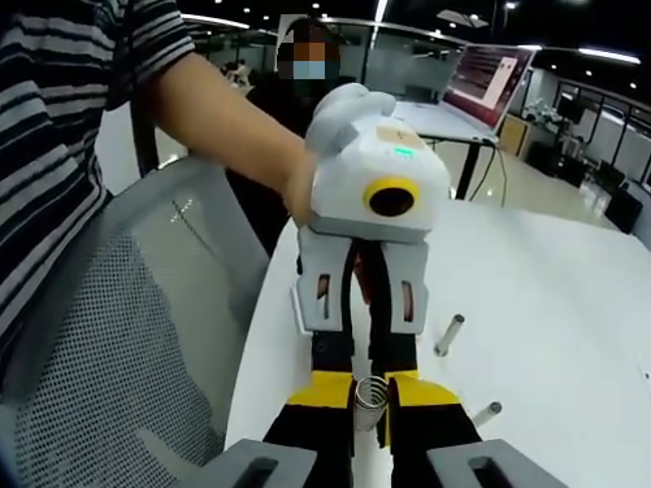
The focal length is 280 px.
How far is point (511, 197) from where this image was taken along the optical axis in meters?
2.509

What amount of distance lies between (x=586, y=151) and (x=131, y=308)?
554.3 cm

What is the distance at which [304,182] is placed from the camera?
0.193 m

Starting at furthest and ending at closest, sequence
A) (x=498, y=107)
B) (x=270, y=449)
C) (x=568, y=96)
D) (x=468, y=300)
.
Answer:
1. (x=568, y=96)
2. (x=498, y=107)
3. (x=468, y=300)
4. (x=270, y=449)

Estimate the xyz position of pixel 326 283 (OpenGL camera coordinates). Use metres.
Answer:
(0.001, -0.022, -0.156)

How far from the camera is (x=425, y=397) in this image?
81 mm

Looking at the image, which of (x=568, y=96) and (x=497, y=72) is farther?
(x=568, y=96)

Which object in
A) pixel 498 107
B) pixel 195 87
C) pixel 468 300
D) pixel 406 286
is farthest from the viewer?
pixel 498 107

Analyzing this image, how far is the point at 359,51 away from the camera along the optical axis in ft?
13.311

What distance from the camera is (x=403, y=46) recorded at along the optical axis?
3.843m

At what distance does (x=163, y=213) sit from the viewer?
0.774 feet

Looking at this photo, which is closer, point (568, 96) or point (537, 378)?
point (537, 378)

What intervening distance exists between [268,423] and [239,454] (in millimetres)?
185

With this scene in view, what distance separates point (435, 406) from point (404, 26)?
553.8cm

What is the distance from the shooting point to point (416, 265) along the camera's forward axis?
166 millimetres

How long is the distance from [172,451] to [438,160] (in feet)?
0.974

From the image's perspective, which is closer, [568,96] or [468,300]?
[468,300]

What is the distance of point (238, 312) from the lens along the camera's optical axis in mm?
312

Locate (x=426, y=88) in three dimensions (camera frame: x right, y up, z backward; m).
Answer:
(1.711, 2.836, -4.141)

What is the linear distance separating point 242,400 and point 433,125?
60.6 centimetres

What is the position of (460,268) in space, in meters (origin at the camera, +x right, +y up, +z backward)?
(0.202, -0.035, -0.377)

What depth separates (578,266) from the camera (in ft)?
1.270

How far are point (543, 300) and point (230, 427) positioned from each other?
0.446 meters
